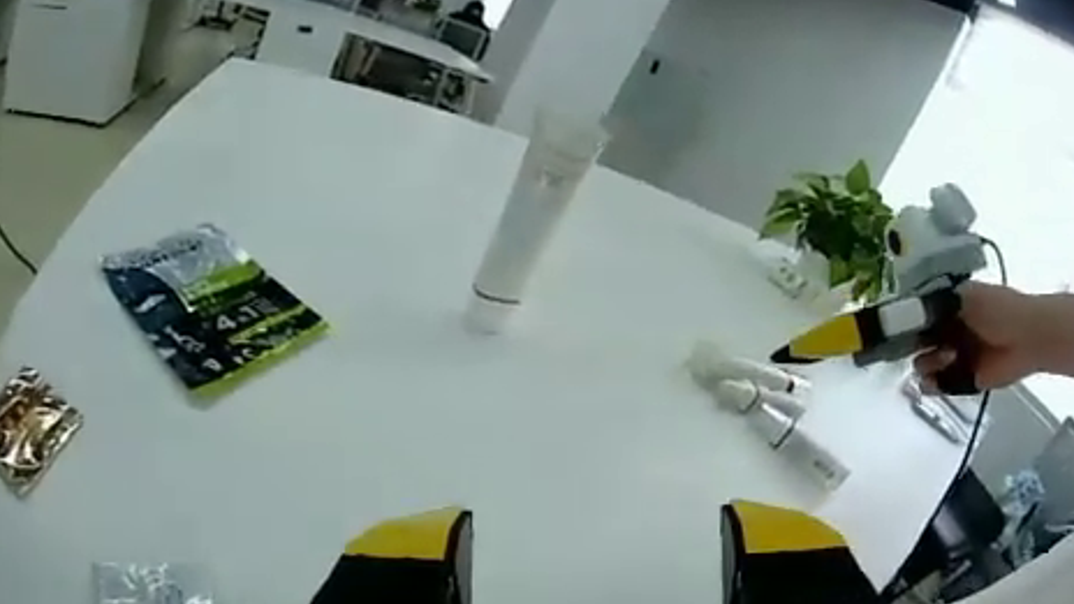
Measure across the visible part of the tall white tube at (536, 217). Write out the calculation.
Real span ≈ 15.6 cm
Endpoints: (502, 304), (575, 119)
Span in pixels = √((575 − 502)² + (304 − 119)²) = 199 px
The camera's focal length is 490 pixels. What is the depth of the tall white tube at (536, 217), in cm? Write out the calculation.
Depth = focal length × real span / span in pixels = 490 × 15.6 / 199 = 38.4 cm
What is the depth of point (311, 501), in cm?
19.6
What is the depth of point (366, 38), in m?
1.954
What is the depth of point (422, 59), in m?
2.176
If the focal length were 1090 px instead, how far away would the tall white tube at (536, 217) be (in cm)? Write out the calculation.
Depth = focal length × real span / span in pixels = 1090 × 15.6 / 199 = 85.4 cm
